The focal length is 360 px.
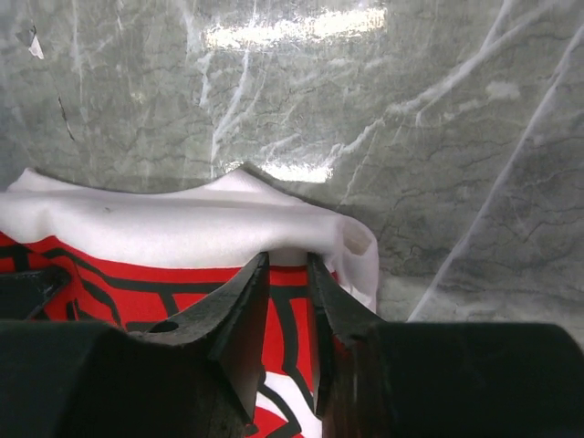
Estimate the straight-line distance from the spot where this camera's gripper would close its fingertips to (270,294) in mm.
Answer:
24

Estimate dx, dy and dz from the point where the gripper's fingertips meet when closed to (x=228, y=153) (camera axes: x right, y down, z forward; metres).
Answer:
(-0.025, -0.046, 0.005)

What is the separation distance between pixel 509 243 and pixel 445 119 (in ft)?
0.161

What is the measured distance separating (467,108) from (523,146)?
21mm

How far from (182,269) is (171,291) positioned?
2.1 centimetres

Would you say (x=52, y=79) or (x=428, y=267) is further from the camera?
(x=52, y=79)

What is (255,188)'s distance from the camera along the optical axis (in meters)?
0.154

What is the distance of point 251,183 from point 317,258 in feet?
0.142

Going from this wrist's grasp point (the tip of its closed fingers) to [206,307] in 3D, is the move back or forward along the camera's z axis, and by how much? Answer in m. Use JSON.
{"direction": "back", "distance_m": 0.059}

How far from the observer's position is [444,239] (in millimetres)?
133

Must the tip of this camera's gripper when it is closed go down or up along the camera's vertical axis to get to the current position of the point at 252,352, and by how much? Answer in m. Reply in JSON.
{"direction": "down", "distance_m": 0.030}

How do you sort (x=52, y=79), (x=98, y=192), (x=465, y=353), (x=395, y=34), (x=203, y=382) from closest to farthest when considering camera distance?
1. (x=465, y=353)
2. (x=203, y=382)
3. (x=395, y=34)
4. (x=52, y=79)
5. (x=98, y=192)

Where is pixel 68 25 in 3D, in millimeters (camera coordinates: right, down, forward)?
(-102, -85, 157)

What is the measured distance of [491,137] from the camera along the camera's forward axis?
0.368 ft

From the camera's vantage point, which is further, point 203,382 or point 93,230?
point 93,230

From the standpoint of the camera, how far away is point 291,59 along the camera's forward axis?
126mm

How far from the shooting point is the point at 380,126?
0.408 feet

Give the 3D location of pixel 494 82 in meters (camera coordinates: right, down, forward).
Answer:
(0.058, -0.040, 0.106)

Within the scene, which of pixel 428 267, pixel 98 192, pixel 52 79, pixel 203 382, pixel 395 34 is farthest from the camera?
pixel 98 192

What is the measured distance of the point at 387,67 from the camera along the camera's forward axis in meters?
0.115

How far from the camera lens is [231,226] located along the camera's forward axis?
0.157 metres

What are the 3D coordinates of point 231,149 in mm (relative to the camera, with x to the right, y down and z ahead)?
(-29, -29, 152)

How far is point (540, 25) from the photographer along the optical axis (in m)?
0.096

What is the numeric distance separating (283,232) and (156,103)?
8.0 centimetres

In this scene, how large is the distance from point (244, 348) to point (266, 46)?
10.3 cm

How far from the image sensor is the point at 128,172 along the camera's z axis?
0.184m

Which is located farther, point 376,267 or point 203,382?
point 376,267
